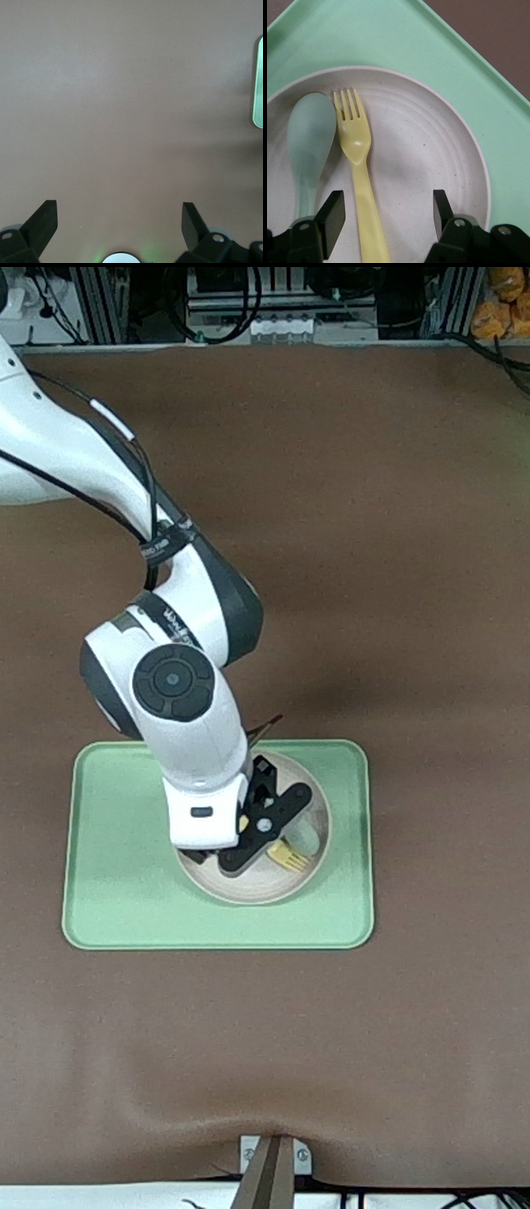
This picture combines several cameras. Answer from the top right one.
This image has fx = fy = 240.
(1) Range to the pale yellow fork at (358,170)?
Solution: 19.0cm.
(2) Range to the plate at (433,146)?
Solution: 20.1cm.
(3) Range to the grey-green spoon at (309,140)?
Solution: 17.3cm.
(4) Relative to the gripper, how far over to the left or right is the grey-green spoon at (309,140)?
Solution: 5.8cm to the left.
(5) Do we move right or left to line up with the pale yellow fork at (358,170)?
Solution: Left.
